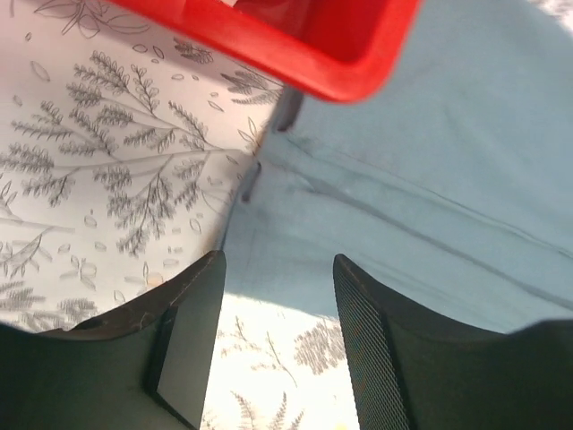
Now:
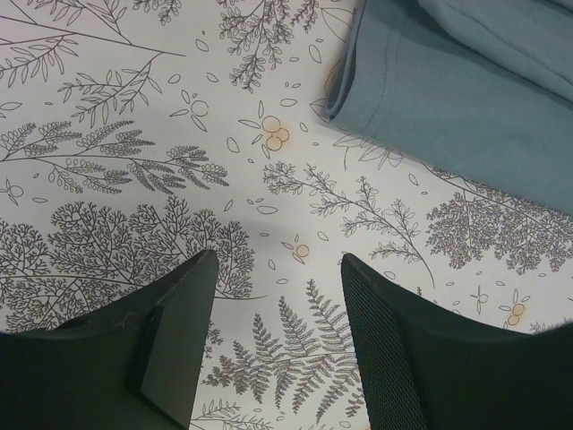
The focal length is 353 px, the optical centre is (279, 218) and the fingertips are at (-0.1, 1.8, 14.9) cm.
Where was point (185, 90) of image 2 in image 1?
[75, 256]
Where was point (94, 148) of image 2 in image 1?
out of view
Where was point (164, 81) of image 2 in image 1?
[54, 250]
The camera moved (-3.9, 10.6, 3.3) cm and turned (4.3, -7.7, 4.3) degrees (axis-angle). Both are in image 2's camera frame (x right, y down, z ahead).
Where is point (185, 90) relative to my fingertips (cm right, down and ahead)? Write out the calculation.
In image 1: (75, 256)
Lens distortion: small
With the camera's turn undone = (75, 256) rotated by (-4.3, 7.7, -4.3) degrees = (136, 293)
Disparity in y = 293 − 90 = 203 px
Pixels from centre = 293 − 218 = 75 px
Depth = (focal length × move down − pixels from centre × move ahead) / disparity = (353 × 10.6 − 75 × 3.3) / 203 = (3741.8 − 247.5) / 203 = 3494.3 / 203 = 17.2 cm
Right of the camera = (x − centre x) × depth / focal length = (185 − 279) × 17.2 / 353 = -4.6 cm
Down from the camera = (y − centre y) × depth / focal length = (90 − 218) × 17.2 / 353 = -6.2 cm
From the fingertips = (right, down, depth) − fingertips = (-4.6, -6.2, 17.2) − (-0.1, 1.8, 14.9) = (-4.5, -8.0, 2.3) cm
Would closing now pinch that exact spot? no
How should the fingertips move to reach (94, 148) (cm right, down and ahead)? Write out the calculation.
In image 1: out of view, so can't triangulate
Depth by eye ≈ 17.0 cm
Right of the camera = (x − centre x) × depth / focal length = (94 − 279) × 17.0 / 353 = -8.9 cm
Down from the camera = (y − centre y) × depth / focal length = (148 − 218) × 17.0 / 353 = -3.4 cm
From the fingertips = (right, down, depth) − fingertips = (-8.9, -3.4, 17.0) − (-0.1, 1.8, 14.9) = (-8.8, -5.2, 2.1) cm
Would closing now pinch that exact spot? no
